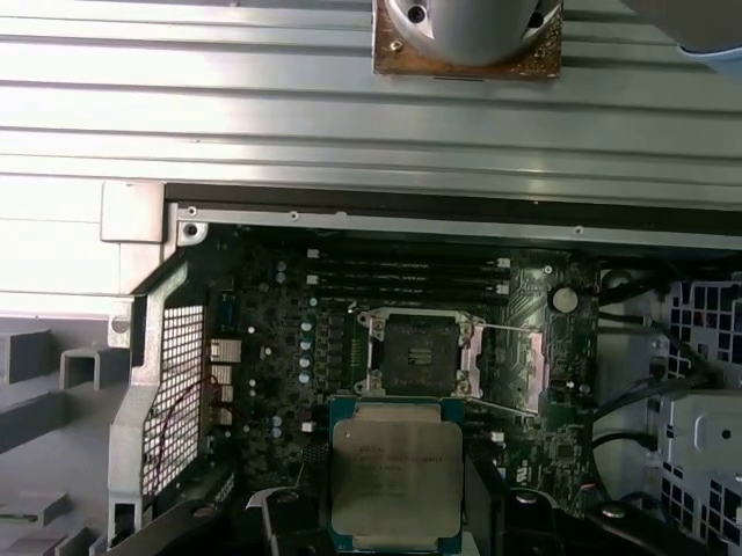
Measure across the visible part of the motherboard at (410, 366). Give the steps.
True span ≈ 30.0 cm
Endpoints: (213, 356), (593, 376)
Span in pixels = √((593 − 213)² + (376 − 356)²) = 381 px
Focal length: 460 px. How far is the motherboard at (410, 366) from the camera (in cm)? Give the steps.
Distance from the camera = focal length × true span ÷ span in pixels = 460 × 30.0 ÷ 381 = 36.2 cm
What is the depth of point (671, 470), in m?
0.36
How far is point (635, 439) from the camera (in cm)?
37.4
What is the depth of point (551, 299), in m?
0.37
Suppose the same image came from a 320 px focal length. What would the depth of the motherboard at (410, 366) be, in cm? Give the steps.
Distance from the camera = focal length × true span ÷ span in pixels = 320 × 30.0 ÷ 381 = 25.2 cm
